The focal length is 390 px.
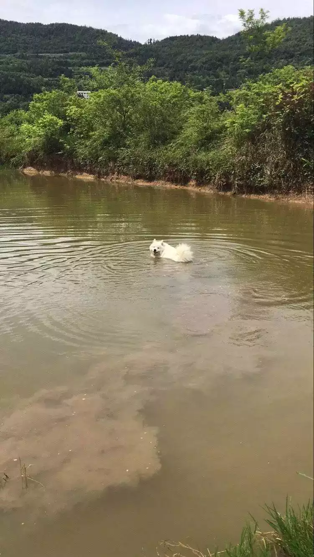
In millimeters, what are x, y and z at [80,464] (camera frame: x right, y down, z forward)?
(-729, 1779, 3705)

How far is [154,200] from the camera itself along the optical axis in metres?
18.7

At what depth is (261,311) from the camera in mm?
6289

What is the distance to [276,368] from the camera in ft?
13.3

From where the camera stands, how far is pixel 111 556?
9.34ft

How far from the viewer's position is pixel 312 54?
43.9m

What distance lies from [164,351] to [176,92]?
26.8 meters

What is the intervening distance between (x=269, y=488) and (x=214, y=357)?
87.9 inches

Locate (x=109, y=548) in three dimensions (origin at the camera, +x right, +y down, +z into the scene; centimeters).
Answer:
(-35, 202, 291)

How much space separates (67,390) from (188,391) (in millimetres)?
1501

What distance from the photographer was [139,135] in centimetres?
2703

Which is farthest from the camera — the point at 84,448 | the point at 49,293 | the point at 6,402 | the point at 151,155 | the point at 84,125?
the point at 84,125

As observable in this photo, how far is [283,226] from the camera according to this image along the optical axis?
10672 millimetres

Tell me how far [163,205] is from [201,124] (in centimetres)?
873

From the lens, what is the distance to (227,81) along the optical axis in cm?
4503

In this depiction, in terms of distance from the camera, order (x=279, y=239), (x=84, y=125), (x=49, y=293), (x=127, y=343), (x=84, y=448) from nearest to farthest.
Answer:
1. (x=84, y=448)
2. (x=127, y=343)
3. (x=49, y=293)
4. (x=279, y=239)
5. (x=84, y=125)

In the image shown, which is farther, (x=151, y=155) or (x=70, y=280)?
(x=151, y=155)

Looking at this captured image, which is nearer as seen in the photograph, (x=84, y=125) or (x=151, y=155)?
(x=151, y=155)

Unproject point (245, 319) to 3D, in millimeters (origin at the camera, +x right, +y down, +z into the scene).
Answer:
(1362, 636, 6004)

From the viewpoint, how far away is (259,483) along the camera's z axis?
9.98 feet

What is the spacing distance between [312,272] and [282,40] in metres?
29.6

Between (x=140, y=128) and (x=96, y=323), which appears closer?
(x=96, y=323)

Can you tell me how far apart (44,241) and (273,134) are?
10.2 m
